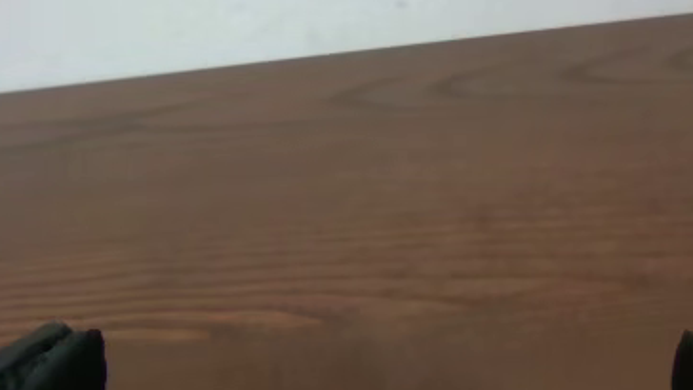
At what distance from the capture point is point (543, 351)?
295 mm

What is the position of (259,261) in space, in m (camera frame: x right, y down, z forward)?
(-0.051, 0.039, 0.379)

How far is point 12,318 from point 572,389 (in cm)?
30.6

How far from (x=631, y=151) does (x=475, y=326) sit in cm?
18.8

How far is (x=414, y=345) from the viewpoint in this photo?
0.311 metres

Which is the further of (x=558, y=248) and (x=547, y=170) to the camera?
(x=547, y=170)

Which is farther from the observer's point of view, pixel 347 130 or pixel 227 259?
pixel 347 130

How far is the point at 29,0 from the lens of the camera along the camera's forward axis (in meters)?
0.586

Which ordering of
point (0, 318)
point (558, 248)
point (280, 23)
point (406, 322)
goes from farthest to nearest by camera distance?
1. point (280, 23)
2. point (0, 318)
3. point (558, 248)
4. point (406, 322)

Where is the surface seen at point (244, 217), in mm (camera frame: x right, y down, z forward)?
(-66, 14, 416)

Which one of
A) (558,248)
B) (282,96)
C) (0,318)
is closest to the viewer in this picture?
(558,248)

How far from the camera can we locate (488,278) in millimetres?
338

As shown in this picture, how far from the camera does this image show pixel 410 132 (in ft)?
1.550

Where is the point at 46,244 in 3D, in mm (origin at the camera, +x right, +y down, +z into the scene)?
(-196, 31, 426)

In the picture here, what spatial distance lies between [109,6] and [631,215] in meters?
0.494

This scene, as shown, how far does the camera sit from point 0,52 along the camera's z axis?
0.618 metres

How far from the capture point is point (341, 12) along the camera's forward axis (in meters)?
0.588

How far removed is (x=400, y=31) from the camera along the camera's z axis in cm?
59.8

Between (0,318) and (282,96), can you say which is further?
(282,96)

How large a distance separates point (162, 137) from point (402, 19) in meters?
0.250

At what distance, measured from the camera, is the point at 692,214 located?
0.353m

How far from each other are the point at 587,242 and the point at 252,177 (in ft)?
0.766

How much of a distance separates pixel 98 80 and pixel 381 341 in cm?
45.5
